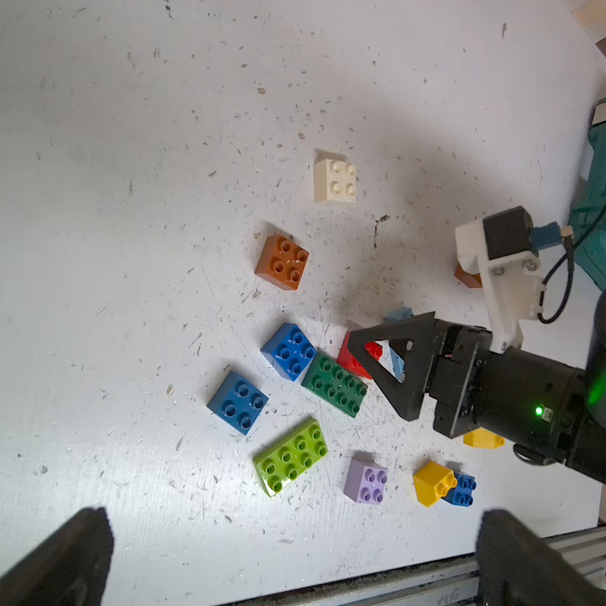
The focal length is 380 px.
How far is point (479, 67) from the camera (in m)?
0.44
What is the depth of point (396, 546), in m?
0.40
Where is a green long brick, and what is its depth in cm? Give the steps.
Location: (298, 450)
Opposite edges: (260, 480), (322, 434)
Size in pixels = sqrt((322 - 260)^2 + (480 - 434)^2) = 77 px
Physical size: about 6.2 cm
Depth = focal length * physical size / size in pixels = 380 * 6.2 / 77 = 30.6 cm
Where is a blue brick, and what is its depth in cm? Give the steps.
Location: (237, 402)
Opposite edges: (218, 388), (258, 416)
Size in pixels = sqrt((258 - 218)^2 + (416 - 388)^2) = 49 px
Physical size: about 3.6 cm
Depth = focal length * physical size / size in pixels = 380 * 3.6 / 49 = 27.9 cm
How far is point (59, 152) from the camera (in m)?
0.23
